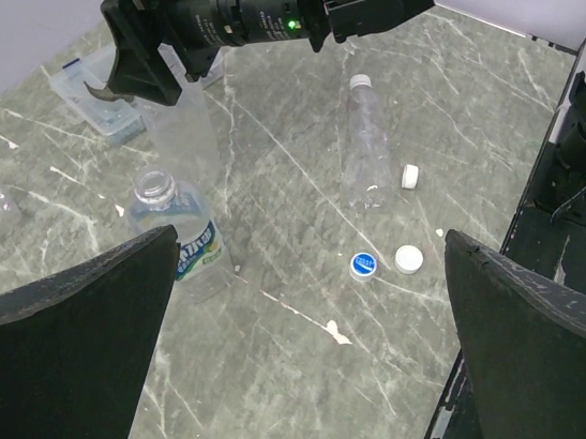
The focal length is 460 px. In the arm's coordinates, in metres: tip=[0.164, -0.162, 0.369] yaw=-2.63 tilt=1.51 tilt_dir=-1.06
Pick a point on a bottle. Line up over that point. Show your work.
Bottle: at (167, 202)
Where the gripper would land: (310, 420)
Offset right in the image ~ -0.119 m
Offset up in the image ~ 0.130 m
Image right, in the arm's axes = (cos(yaw), sin(yaw)) = (cos(-2.63), sin(-2.63)) = (-0.872, -0.490)
Image up, in the arm's axes = (-sin(yaw), cos(yaw)) = (0.490, -0.872)
Move = offset right * image right + offset up * image up = -0.119 * (-0.872, -0.490) + 0.130 * (0.490, -0.872) = (0.167, -0.055) m
Target = tip + move = (0.164, -0.162) + (0.167, -0.055) = (0.331, -0.217) m
Distance to move = sqrt(0.167**2 + (-0.055)**2) = 0.176 m
Already lined up (within 0.02 m)? 0.176 >= 0.02, so no
